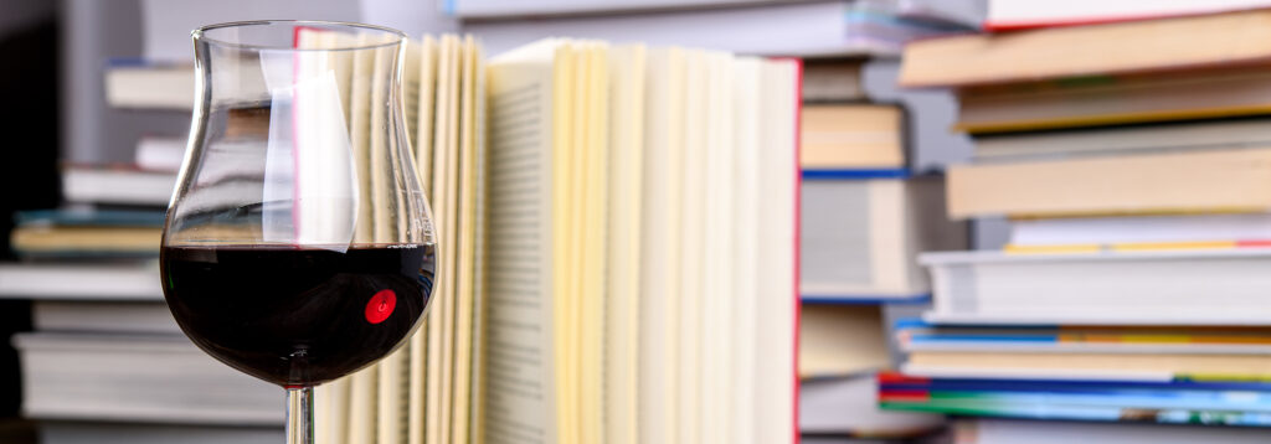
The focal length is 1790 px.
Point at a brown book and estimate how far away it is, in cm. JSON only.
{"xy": [852, 137], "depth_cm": 74.5}
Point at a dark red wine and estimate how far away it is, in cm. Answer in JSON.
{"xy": [299, 306], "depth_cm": 48.9}
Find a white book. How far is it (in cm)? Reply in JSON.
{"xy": [139, 381], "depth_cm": 79.6}
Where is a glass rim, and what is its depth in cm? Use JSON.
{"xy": [317, 22], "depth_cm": 52.1}
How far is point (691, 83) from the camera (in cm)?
54.2
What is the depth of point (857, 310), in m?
0.769
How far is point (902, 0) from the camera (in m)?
0.713
